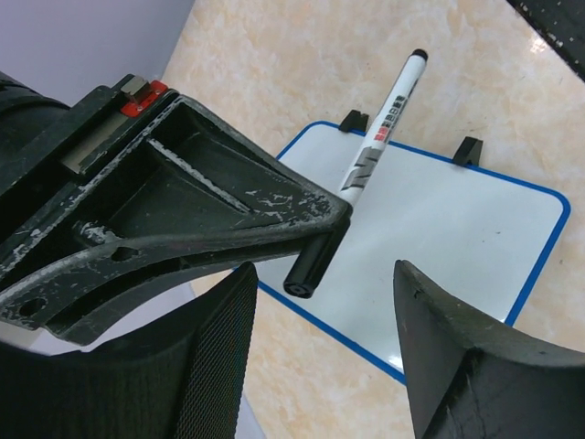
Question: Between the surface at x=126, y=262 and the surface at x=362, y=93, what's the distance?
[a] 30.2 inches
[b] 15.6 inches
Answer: b

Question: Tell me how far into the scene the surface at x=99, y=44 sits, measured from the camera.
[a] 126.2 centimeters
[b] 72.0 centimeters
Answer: b

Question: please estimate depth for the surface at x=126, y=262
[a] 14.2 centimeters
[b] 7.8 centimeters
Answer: a

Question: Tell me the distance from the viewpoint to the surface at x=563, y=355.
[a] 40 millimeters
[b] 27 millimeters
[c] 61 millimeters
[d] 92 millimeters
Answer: c

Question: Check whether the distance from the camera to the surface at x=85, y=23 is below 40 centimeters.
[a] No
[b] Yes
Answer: a

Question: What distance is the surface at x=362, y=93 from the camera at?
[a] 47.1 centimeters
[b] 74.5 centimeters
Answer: a

